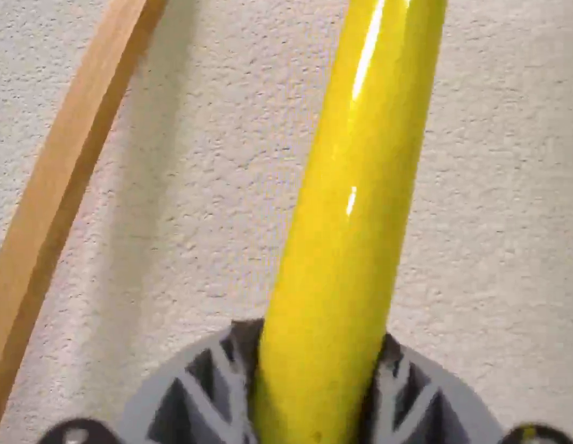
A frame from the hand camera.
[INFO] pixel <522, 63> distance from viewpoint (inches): 11
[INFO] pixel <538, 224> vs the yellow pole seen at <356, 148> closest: yellow pole seen at <356, 148>
